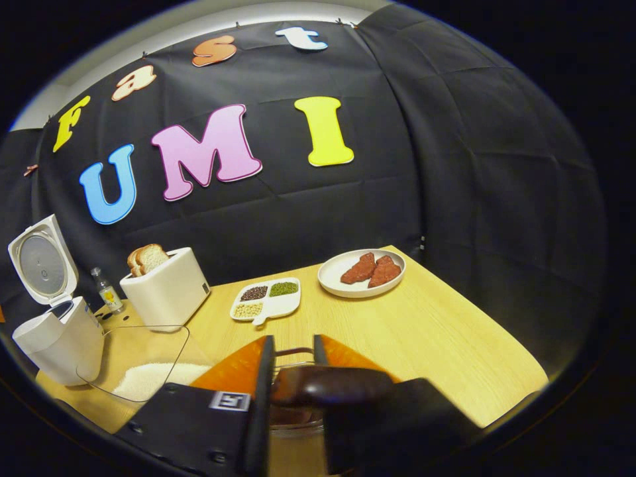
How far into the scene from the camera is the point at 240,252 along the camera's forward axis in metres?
0.67

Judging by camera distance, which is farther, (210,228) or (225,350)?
(210,228)

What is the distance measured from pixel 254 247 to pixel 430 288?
0.54 metres

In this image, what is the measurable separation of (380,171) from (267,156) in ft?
1.29

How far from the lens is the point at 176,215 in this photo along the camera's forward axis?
1.951ft

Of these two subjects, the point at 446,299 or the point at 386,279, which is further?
the point at 386,279

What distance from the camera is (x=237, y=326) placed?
1.219 feet

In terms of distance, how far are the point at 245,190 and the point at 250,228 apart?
0.460 ft

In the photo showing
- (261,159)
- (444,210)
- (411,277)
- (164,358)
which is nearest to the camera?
(164,358)

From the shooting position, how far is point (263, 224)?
0.67 metres

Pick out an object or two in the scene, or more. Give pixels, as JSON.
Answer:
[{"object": "cooker", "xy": [59, 338]}, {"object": "small bottle", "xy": [105, 289]}, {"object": "dark wooden spoon", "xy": [324, 385]}]

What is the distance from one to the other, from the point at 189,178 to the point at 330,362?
709mm

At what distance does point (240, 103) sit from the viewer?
0.54 m

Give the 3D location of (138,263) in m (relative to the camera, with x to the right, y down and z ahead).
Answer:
(-0.390, 0.060, 0.339)

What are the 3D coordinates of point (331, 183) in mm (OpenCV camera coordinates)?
(48, -205, 681)

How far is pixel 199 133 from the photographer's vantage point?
0.54m

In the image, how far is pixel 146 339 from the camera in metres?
0.32

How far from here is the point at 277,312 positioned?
38.7 centimetres
